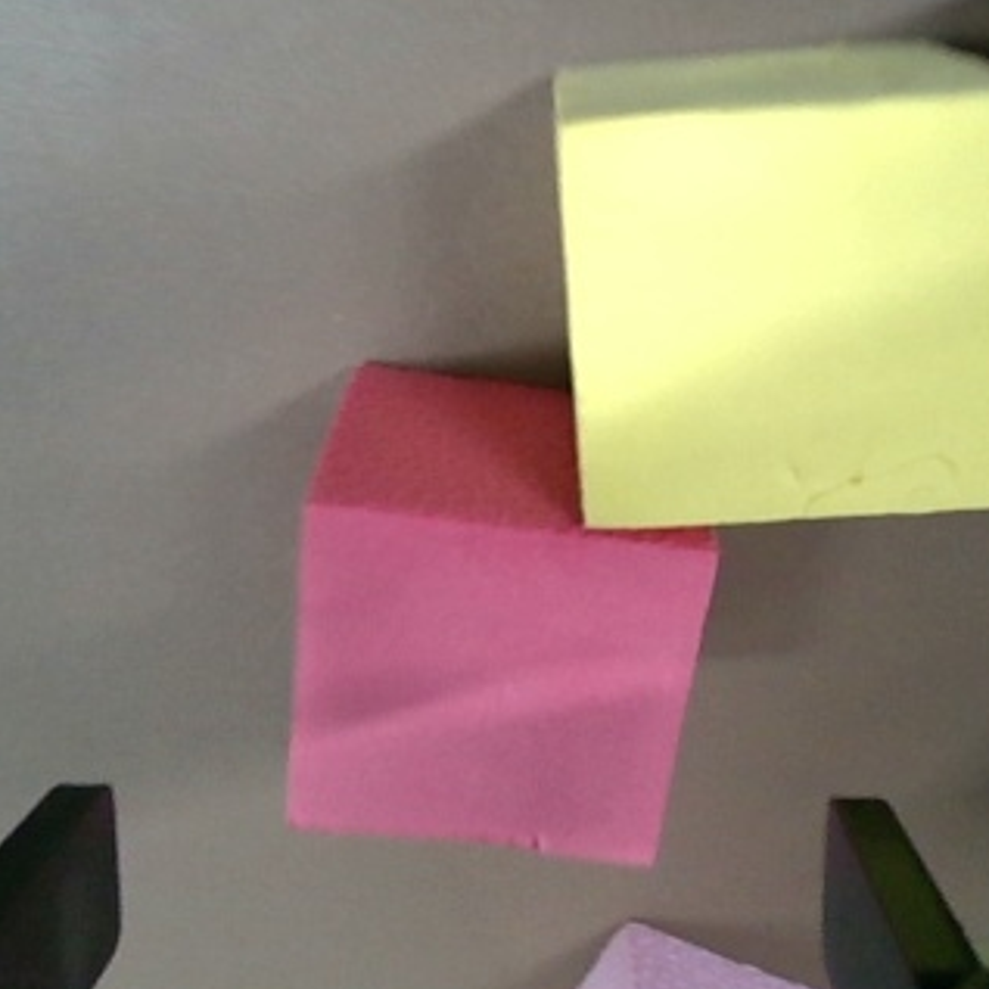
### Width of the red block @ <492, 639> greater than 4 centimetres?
Yes.

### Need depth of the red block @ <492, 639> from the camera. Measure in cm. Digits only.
17.8

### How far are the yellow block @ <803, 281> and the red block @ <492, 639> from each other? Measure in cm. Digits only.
6.8

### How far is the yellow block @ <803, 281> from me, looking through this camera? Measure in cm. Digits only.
15.9

